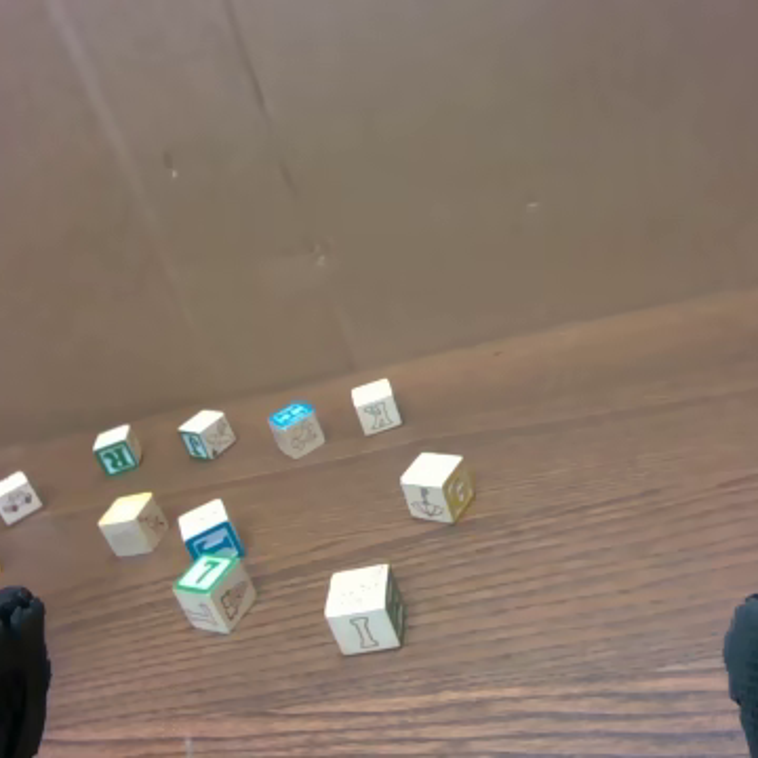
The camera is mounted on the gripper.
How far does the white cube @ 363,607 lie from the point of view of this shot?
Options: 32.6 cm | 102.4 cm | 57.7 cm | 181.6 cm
32.6 cm
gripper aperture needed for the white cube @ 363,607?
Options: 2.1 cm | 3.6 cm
3.6 cm
